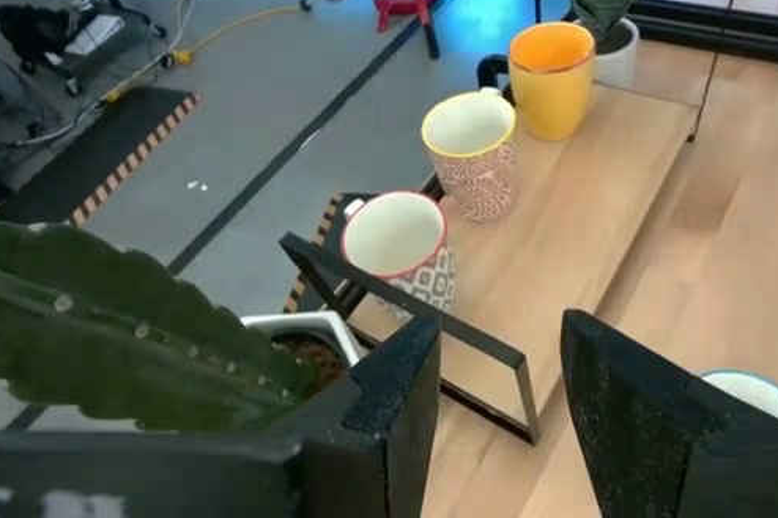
Input: Looking down the gripper's axis, how far ahead of the tips is the grey-patterned mug @ column 396, row 247? Reply in plain English.
Output: That'd be 29.4cm.
Input: Am I to the right of the grey-patterned mug @ column 396, row 247, meaning I should slide left?
Output: Yes
Input: Straight-line distance, gripper fingertips to the cactus @ column 74, row 321? Reply in plain English.
Output: The fingertips are 17.3cm from the cactus @ column 74, row 321.
